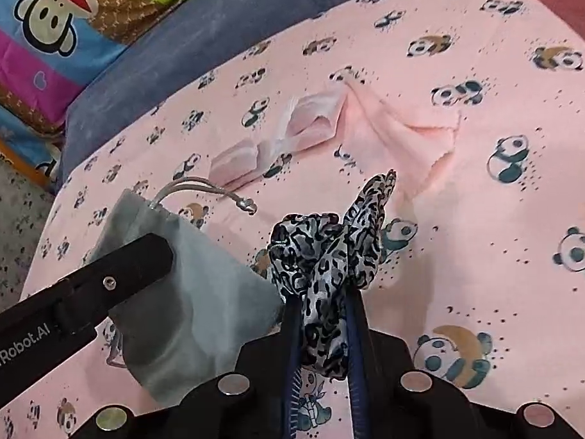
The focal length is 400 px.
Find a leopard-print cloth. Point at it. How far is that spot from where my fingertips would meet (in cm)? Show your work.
Where the fingertips would meet: at (327, 323), depth: about 12.9 cm
Leopard-print cloth: at (316, 252), depth: about 12.1 cm
Forward = object depth - fingertip depth = 12.1 - 12.9 = -0.8 cm
Right of the fingertips: about -0.3 cm
Down from the fingertips: about -2.5 cm
Straight-line distance = sqrt(forward^2 + right^2 + down^2) = sqrt((-0.8)^2 + (-0.3)^2 + (-2.5)^2) = 2.6 cm
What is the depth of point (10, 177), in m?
0.69
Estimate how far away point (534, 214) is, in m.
0.17
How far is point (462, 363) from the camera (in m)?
0.15
